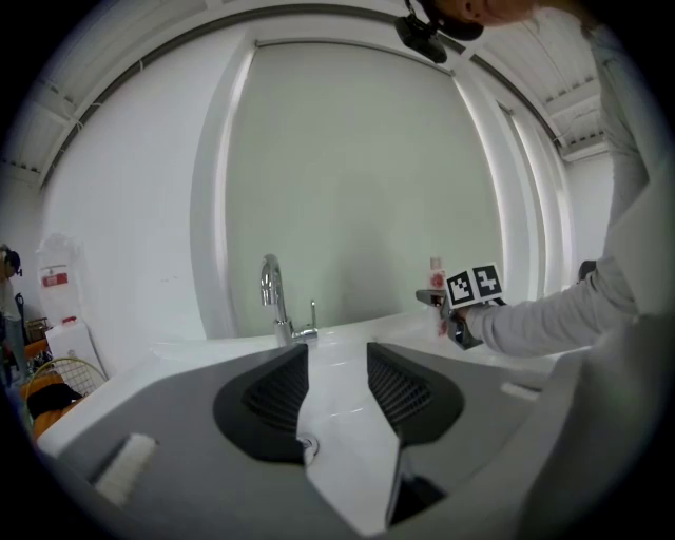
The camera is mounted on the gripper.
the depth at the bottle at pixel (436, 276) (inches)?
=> I'd say 13.9 inches.
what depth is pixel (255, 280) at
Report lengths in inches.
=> Around 20.5 inches.
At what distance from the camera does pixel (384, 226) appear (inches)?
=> Approximately 23.3 inches.
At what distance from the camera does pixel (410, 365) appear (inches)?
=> Pixel (410, 365) sits about 2.5 inches away.
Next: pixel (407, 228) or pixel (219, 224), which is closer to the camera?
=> It's pixel (219, 224).
